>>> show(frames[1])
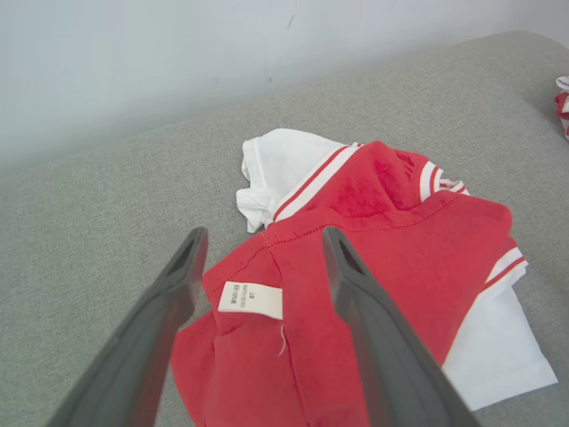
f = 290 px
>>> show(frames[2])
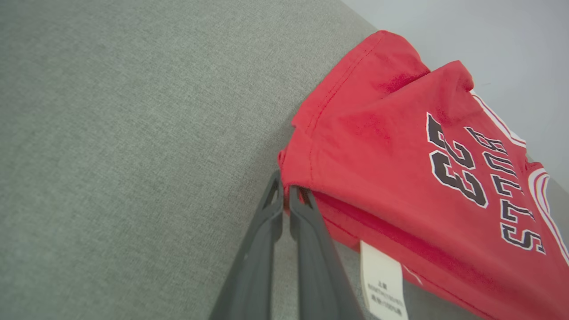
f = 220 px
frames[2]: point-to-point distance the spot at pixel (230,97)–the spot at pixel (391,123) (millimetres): 149
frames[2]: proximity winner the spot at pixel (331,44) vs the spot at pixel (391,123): spot at pixel (391,123)
